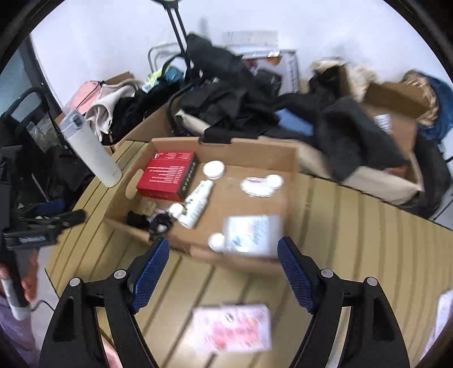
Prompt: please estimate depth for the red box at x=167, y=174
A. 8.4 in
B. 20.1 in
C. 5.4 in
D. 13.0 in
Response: D.

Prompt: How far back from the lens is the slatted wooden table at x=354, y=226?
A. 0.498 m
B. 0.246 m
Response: B.

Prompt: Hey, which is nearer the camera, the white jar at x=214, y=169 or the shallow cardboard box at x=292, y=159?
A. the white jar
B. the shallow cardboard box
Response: B.

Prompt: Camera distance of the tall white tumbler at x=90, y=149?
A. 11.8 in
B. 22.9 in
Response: A.

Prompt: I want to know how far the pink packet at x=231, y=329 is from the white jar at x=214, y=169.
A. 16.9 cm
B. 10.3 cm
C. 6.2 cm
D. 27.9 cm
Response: D.

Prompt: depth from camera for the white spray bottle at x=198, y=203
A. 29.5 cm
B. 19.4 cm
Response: A.

